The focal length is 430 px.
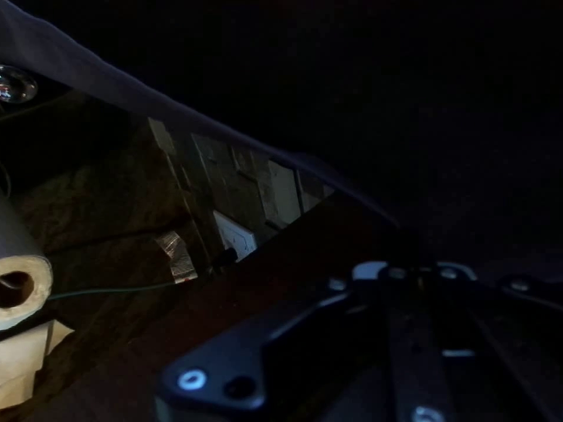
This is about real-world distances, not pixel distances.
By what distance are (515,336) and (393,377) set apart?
33 millimetres

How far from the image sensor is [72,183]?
2.477ft

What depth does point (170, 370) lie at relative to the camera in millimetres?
91

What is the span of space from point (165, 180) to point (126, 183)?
0.076 m

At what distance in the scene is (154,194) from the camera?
2.845 feet

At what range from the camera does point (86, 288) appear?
856mm

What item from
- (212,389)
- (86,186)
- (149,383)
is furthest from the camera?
(86,186)

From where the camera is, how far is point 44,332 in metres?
0.821

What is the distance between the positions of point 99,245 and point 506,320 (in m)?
0.839

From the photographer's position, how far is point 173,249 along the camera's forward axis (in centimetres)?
84.9

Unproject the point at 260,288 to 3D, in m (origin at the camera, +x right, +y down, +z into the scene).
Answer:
(-0.016, 0.058, 0.324)

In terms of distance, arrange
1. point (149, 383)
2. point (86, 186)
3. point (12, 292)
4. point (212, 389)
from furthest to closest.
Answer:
1. point (86, 186)
2. point (12, 292)
3. point (149, 383)
4. point (212, 389)

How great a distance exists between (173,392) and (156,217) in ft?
2.758

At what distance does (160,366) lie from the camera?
0.289 m

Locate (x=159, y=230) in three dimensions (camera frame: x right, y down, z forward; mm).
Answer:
(-249, 39, 909)

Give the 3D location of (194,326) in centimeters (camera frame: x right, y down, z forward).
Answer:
(-6.0, 8.1, 30.7)

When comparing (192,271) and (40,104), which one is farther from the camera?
(192,271)

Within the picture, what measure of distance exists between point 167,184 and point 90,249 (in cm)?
18.4

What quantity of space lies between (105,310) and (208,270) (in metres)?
0.271

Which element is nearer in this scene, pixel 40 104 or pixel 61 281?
pixel 40 104

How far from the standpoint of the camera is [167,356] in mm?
293

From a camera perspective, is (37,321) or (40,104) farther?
(37,321)

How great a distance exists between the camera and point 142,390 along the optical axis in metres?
0.278
